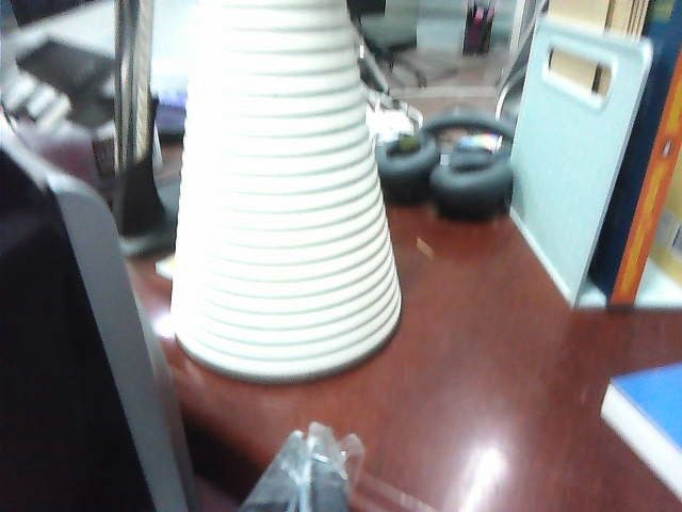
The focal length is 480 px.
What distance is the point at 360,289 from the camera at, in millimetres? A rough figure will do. 301 millimetres
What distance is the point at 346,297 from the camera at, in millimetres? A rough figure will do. 294 millimetres
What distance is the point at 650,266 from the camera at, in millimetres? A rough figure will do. 401 millimetres
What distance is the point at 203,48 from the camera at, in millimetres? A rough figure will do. 249 millimetres
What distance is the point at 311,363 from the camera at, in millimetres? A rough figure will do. 293 millimetres
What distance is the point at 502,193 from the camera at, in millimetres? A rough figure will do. 483 millimetres
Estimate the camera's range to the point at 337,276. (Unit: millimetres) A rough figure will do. 287 millimetres
